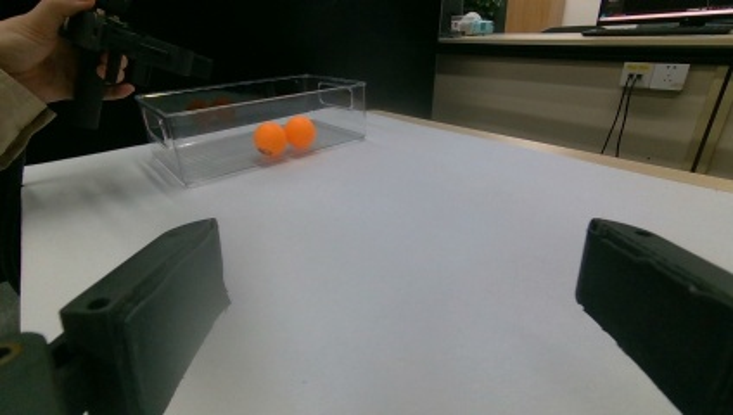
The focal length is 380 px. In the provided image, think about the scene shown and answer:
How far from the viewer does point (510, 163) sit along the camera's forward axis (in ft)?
1.394

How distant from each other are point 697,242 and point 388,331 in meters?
0.237

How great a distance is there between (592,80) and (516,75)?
0.290 m

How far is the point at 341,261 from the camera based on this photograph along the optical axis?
0.264 metres

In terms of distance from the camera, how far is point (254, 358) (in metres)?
0.190

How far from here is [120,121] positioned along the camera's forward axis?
778 mm

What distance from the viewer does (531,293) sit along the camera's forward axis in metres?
0.226

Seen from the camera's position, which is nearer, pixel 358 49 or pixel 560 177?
pixel 560 177

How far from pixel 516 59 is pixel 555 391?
5.282 ft

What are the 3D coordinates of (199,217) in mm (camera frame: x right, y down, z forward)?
(-149, 9, 336)

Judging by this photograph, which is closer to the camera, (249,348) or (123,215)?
(249,348)

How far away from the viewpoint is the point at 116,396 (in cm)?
5.8

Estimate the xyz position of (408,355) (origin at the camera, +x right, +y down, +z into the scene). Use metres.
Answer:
(0.022, 0.074, 0.188)

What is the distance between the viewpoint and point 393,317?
0.213 m

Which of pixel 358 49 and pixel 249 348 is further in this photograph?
pixel 358 49

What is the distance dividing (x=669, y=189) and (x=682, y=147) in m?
1.202

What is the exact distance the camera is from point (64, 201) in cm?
38.0
